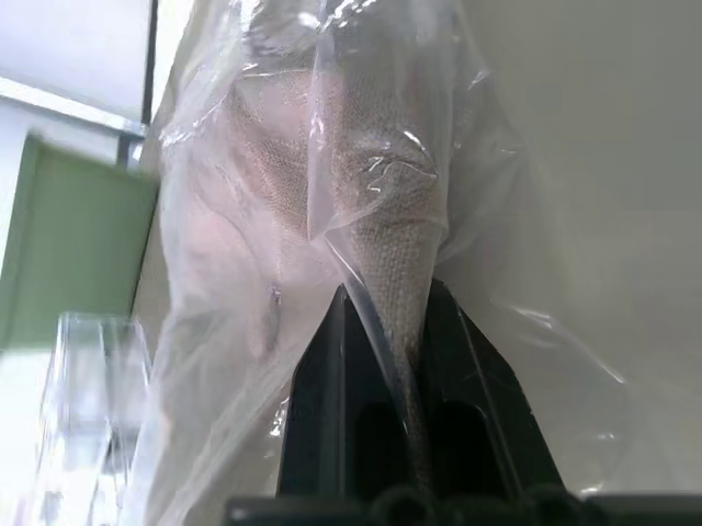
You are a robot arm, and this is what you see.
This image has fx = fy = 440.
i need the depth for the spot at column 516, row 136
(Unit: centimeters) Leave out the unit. 10.3
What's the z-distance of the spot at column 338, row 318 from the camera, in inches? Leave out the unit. 2.7
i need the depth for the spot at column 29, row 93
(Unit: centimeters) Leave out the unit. 89.6
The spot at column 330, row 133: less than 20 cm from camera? Yep
